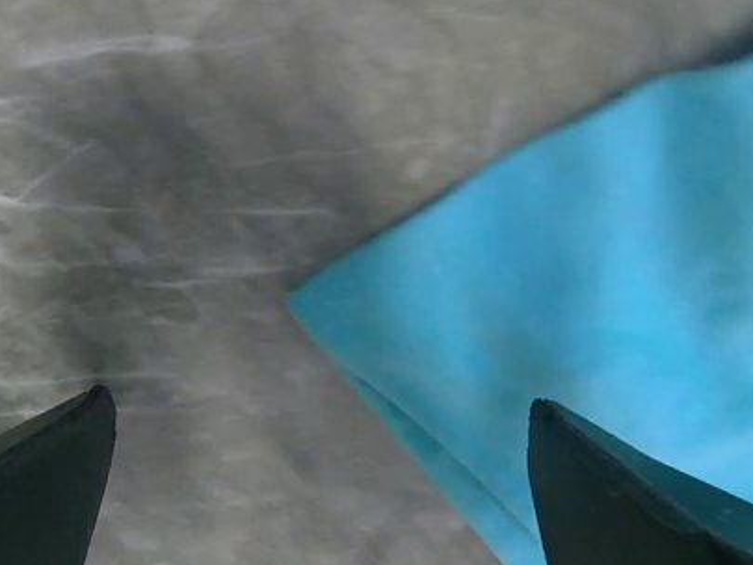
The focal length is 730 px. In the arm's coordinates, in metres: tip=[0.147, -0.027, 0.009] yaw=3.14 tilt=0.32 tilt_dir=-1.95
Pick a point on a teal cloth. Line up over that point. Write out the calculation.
Teal cloth: at (703, 268)
Where the gripper would land: (315, 391)
Offset right in the image ≈ 0.077 m
Offset up in the image ≈ 0.028 m
Image right, in the arm's axes = (cos(yaw), sin(yaw)) = (cos(3.14), sin(3.14)) = (-1.000, 0.002)
Image up, in the arm's axes = (-sin(yaw), cos(yaw)) = (-0.002, -1.000)
Move = offset right · image right + offset up · image up = 0.077 · (-1.000, 0.002) + 0.028 · (-0.002, -1.000) = (-0.077, -0.028) m
Target = tip + move = (0.147, -0.027) + (-0.077, -0.028) = (0.070, -0.055) m
Length of the move = √((-0.077)² + (-0.028)²) = 0.082 m
Lined up before moving (within 0.02 m)? 0.082 ≥ 0.02, so no
